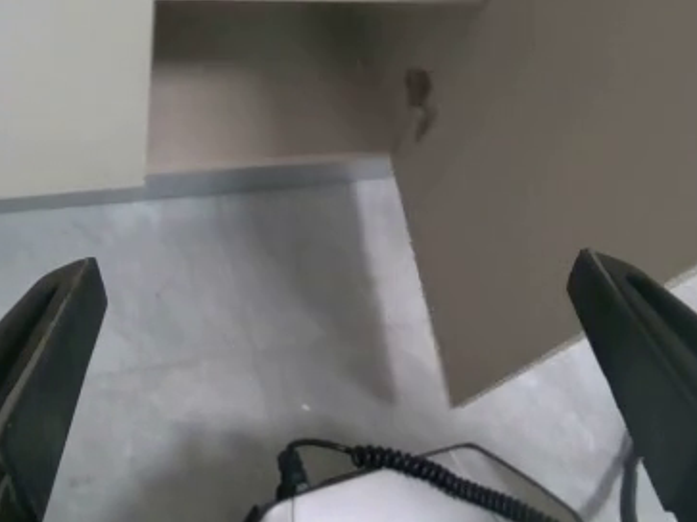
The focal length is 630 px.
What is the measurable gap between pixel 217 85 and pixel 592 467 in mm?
791

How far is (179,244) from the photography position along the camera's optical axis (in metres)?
0.916

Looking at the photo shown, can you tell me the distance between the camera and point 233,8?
37.51 inches

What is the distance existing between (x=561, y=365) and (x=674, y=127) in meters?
0.537

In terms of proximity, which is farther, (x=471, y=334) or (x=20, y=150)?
(x=471, y=334)

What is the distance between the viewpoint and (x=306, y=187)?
3.387 feet

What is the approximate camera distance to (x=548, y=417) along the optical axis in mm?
982

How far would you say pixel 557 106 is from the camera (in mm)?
681

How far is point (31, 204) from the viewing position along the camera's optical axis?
2.773 feet

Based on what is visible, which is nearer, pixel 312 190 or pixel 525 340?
pixel 525 340

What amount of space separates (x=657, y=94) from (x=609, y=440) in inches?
23.96

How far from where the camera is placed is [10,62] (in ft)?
1.870

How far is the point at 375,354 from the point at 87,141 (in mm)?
498

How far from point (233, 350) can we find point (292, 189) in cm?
29.7

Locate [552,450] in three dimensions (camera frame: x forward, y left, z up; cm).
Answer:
(95.7, -30.5, -28.7)

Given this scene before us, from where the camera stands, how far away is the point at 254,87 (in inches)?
35.49

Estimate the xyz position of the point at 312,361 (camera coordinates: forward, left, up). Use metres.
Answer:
(0.899, 0.054, -0.147)

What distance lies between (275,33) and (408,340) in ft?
1.659

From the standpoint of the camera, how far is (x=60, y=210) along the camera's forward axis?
872 millimetres

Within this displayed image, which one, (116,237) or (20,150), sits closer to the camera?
(20,150)

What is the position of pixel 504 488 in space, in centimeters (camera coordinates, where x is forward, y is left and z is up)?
(63.7, -15.7, -23.2)
